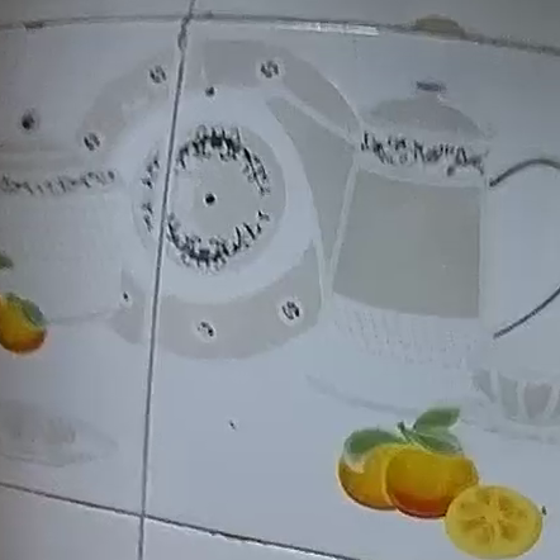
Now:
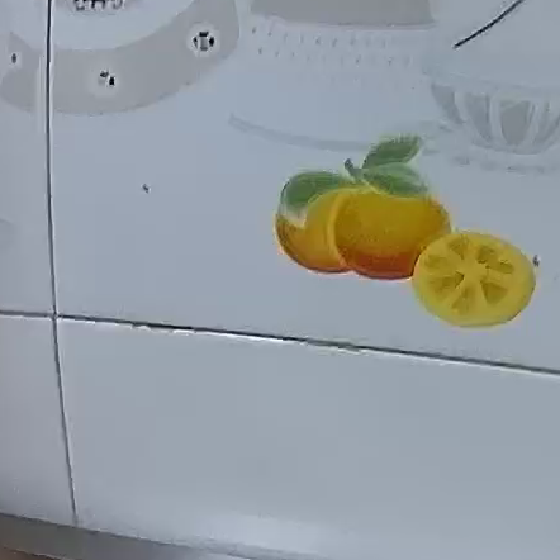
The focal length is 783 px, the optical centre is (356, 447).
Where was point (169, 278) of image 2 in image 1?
[245, 499]
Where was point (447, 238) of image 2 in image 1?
[475, 489]
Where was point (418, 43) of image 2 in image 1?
[465, 332]
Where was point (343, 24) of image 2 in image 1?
[406, 311]
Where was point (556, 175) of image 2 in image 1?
out of view
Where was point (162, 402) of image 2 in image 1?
out of view
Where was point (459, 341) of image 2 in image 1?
out of view
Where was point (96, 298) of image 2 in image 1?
[181, 507]
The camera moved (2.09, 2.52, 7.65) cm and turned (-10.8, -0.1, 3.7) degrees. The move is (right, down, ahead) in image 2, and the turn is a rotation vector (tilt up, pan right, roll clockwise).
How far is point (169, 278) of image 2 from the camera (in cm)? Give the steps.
Match in image 1: (245, 499)
Lens distortion: too large to triangulate
Estimated depth ≈ 30.4 cm
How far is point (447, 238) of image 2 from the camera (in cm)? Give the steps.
Match in image 1: (475, 489)
Lens distortion: too large to triangulate
Estimated depth ≈ 28.0 cm
